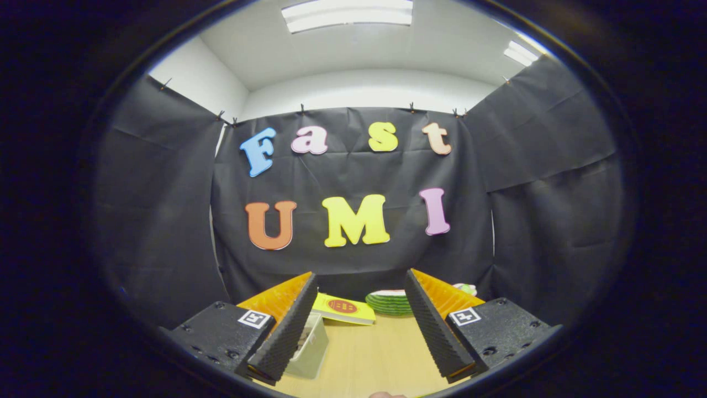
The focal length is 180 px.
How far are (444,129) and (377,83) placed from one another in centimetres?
84.6

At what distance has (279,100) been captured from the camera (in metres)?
1.35

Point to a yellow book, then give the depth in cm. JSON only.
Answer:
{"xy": [342, 308], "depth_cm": 63.3}

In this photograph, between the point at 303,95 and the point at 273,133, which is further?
the point at 303,95

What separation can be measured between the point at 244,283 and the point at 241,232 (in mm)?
393

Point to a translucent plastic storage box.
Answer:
(312,347)

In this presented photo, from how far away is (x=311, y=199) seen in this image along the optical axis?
1.02 metres

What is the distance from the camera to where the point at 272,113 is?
1299mm

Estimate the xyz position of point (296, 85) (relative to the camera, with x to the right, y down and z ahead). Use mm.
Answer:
(-649, -1391, 1392)

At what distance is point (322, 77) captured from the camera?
139.4cm

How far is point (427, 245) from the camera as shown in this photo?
0.92 metres

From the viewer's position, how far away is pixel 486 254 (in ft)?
2.76

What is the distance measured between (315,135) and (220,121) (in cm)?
85.6

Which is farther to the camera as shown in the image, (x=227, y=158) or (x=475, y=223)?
(x=227, y=158)

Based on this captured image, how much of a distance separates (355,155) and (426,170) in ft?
1.49

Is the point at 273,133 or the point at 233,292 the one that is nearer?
the point at 233,292

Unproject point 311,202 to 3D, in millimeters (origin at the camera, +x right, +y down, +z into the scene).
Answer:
(-275, 8, 1021)

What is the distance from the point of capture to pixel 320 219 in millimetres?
995

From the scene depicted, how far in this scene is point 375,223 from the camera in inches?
38.58
